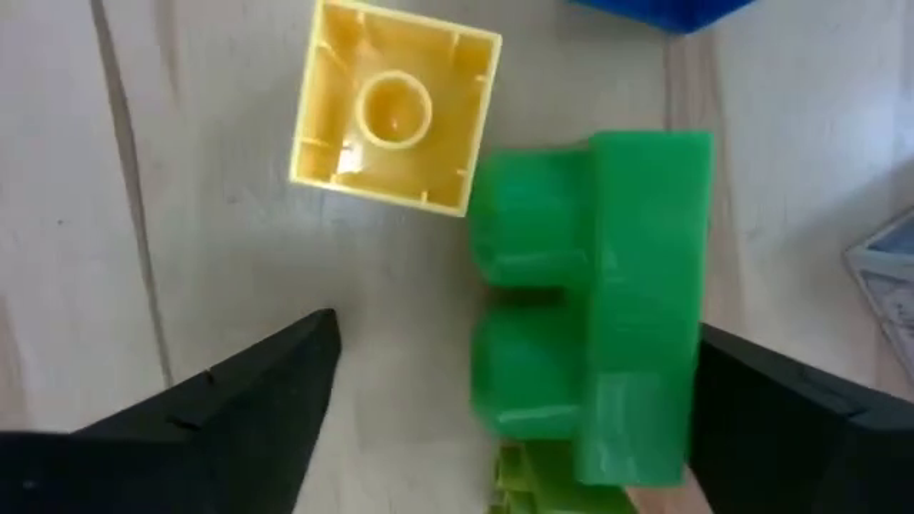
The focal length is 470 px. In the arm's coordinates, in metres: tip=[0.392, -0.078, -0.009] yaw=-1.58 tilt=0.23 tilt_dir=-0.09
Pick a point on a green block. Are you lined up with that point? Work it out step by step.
Green block: pixel (607, 309)
Going straight down, the gripper lands at: (499, 332)
Error right in the picture ≈ 0.014 m
Error up in the picture ≈ 0.013 m
Picture right, in the arm's axes = (cos(yaw), sin(yaw)) = (cos(-1.58), sin(-1.58)) = (-0.009, -1.000)
Picture up, in the arm's axes = (-sin(yaw), cos(yaw)) = (1.000, -0.009)
Move = error right × picture right + error up × picture up = 0.014 × (-0.009, -1.000) + 0.013 × (1.000, -0.009) = (0.013, -0.014) m
Goal = tip + move = (0.392, -0.078) + (0.013, -0.014) = (0.405, -0.092) m
Length of the move = √(0.013² + (-0.014)²) = 0.019 m
Lined up (within 0.02 m)? 0.019 < 0.02, so yes
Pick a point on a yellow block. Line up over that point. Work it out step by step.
Yellow block: pixel (393, 106)
Going straight down, the gripper lands at: (499, 332)
Error right in the picture ≈ -0.022 m
Error up in the picture ≈ 0.048 m
Picture right, in the arm's axes = (cos(yaw), sin(yaw)) = (cos(-1.58), sin(-1.58)) = (-0.009, -1.000)
Picture up, in the arm's axes = (-sin(yaw), cos(yaw)) = (1.000, -0.009)
Move = error right × picture right + error up × picture up = -0.022 × (-0.009, -1.000) + 0.048 × (1.000, -0.009) = (0.048, 0.022) m
Goal = tip + move = (0.392, -0.078) + (0.048, 0.022) = (0.440, -0.056) m
Length of the move = √(0.048² + 0.022²) = 0.053 m
Lined up before moving (within 0.02 m)? 0.053 ≥ 0.02, so no
